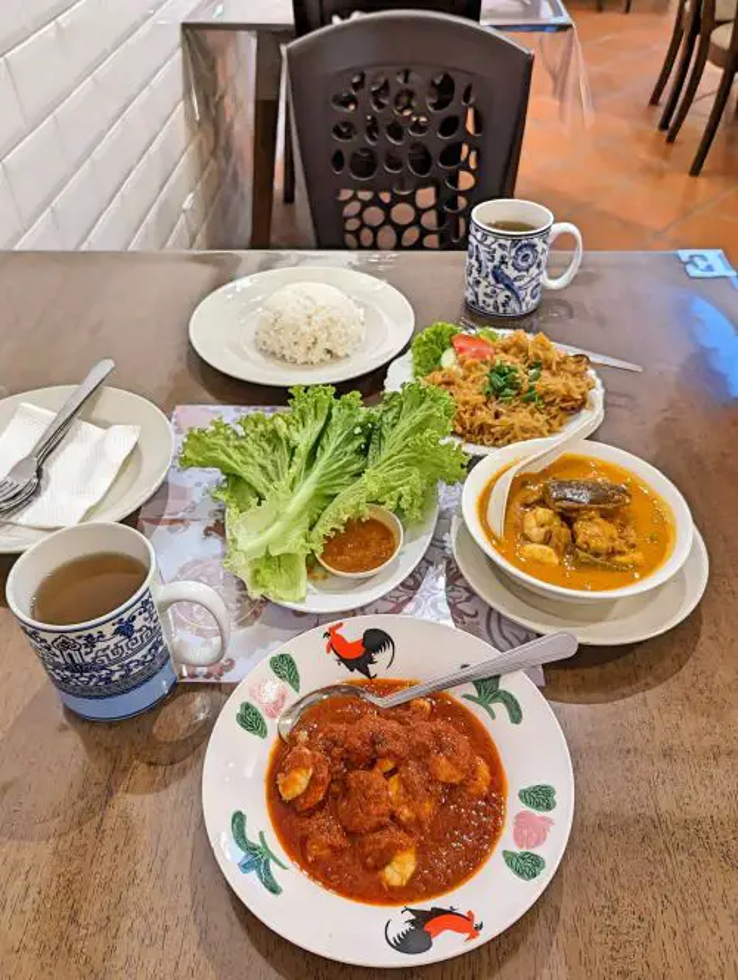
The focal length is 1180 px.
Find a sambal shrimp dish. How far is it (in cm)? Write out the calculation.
Location: (388, 796)
Endpoints: (267, 793), (504, 799)
Apparent size = sqrt((504 - 267)**2 + (799 - 793)**2) = 237 px
True size ~ 14.5 cm
Distance from the camera = focal length * true size / apparent size = 1180 * 14.5 / 237 = 72.2 cm
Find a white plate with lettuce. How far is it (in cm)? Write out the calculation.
Location: (328, 484)
Endpoints: (228, 529), (449, 431)
Apparent size = sqrt((449 - 228)**2 + (529 - 431)**2) = 242 px
True size ~ 18.7 cm
Distance from the camera = focal length * true size / apparent size = 1180 * 18.7 / 242 = 91.2 cm
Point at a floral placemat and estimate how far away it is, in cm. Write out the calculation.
Location: (266, 620)
Endpoints: (139, 526), (532, 635)
Apparent size = sqrt((532 - 139)**2 + (635 - 526)**2) = 408 px
True size ~ 30.6 cm
Distance from the camera = focal length * true size / apparent size = 1180 * 30.6 / 408 = 88.5 cm
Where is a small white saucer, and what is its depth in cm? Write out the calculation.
Location: (594, 614)
Endpoints: (470, 585), (691, 608)
Apparent size = sqrt((691 - 470)**2 + (608 - 585)**2) = 222 px
True size ~ 16.0 cm
Distance from the camera = focal length * true size / apparent size = 1180 * 16.0 / 222 = 85.0 cm
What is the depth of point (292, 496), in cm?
89.5
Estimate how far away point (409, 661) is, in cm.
79.5
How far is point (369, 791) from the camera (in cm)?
71.7
